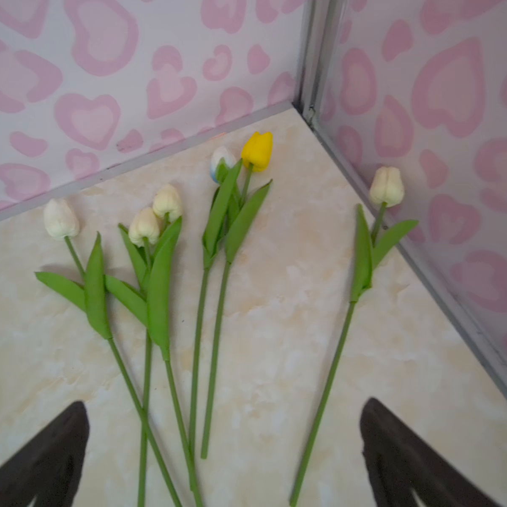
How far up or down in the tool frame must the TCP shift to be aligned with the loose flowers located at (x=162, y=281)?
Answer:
down: 6.0 cm
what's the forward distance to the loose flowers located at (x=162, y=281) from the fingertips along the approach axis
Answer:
17.8 cm
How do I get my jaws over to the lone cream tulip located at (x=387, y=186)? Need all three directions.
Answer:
right: 18.6 cm / up: 0.9 cm / forward: 24.9 cm
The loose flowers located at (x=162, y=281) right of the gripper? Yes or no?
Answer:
no
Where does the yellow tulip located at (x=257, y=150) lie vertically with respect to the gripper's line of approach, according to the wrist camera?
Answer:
up: 4.0 cm
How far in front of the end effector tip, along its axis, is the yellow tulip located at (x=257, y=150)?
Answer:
28.5 cm
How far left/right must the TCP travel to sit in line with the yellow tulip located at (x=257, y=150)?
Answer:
right: 4.4 cm
